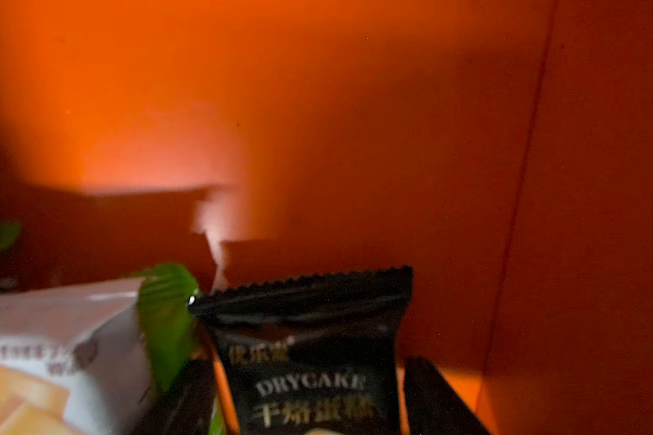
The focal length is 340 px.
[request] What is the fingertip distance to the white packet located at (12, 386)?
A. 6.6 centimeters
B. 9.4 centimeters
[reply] A.
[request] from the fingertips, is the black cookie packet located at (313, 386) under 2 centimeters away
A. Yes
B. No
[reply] A.
